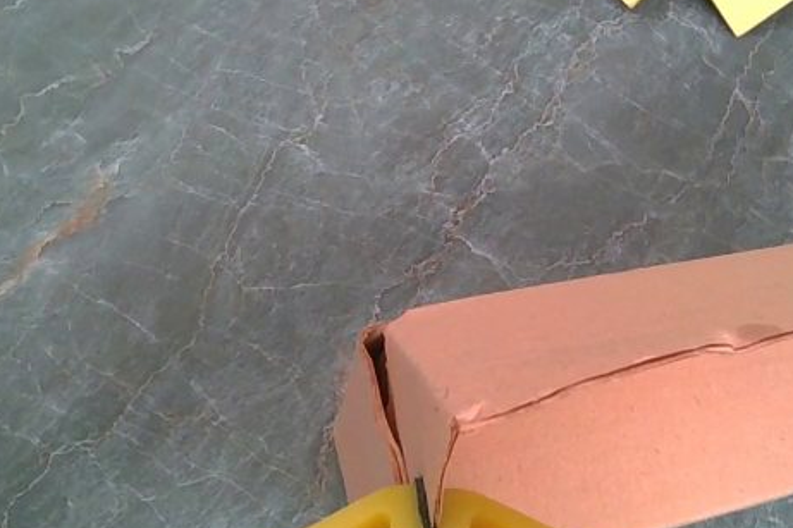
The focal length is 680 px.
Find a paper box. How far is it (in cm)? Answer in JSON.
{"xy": [639, 403], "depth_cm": 9.4}
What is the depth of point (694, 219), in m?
0.248
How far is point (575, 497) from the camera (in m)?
0.097
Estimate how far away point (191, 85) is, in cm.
23.4
